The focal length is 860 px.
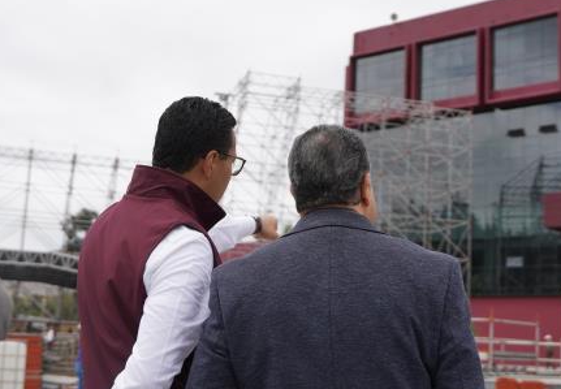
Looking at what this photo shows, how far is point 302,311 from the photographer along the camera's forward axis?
2033mm

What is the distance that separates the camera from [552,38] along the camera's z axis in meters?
33.4

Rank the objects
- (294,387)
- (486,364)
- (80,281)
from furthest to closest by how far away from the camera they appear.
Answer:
(486,364) → (80,281) → (294,387)

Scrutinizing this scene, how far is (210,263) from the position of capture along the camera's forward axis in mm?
2320

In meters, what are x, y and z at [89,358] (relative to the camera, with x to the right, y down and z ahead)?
(-0.54, 0.46, 2.45)

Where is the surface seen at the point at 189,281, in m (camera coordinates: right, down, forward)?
(-0.24, 0.23, 2.25)

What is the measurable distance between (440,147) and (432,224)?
3.43 m

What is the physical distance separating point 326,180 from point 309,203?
79 mm

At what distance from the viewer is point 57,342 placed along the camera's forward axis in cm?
2243

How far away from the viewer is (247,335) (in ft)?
6.79

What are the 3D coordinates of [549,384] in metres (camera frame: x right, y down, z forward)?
(3.99, 2.81, 12.56)

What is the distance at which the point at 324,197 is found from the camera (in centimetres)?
219

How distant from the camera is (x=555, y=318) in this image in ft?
107

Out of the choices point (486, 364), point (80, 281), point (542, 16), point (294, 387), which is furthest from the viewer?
point (542, 16)

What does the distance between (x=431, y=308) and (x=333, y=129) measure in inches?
21.1

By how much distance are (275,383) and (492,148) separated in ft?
114

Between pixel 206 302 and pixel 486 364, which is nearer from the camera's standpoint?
pixel 206 302

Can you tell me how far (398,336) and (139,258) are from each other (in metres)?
0.74

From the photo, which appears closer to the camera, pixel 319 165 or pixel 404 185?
pixel 319 165

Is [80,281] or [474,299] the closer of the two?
[80,281]

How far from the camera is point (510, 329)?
33.8m

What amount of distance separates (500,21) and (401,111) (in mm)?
5478

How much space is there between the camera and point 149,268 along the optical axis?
2280 mm
